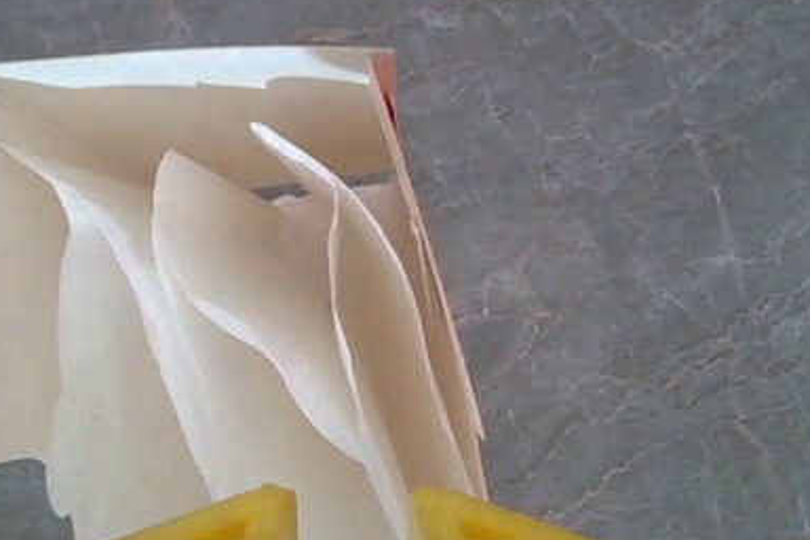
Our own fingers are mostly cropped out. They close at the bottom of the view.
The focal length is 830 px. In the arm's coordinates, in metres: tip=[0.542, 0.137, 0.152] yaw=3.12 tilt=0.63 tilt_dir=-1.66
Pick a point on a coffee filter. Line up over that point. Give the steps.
Coffee filter: pixel (199, 330)
Where the gripper would land: (330, 431)
Error right in the image ≈ -0.020 m
Error up in the image ≈ 0.023 m
Image right, in the arm's axes = (cos(yaw), sin(yaw)) = (cos(3.12), sin(3.12)) = (-1.000, 0.022)
Image up, in the arm's axes = (-sin(yaw), cos(yaw)) = (-0.022, -1.000)
Move = error right × image right + error up × image up = -0.020 × (-1.000, 0.022) + 0.023 × (-0.022, -1.000) = (0.019, -0.023) m
Target = tip + move = (0.542, 0.137) + (0.019, -0.023) = (0.561, 0.114) m
Length of the move = √(0.019² + (-0.023)²) = 0.030 m
Lined up already (within 0.02 m)? 0.030 ≥ 0.02, so no
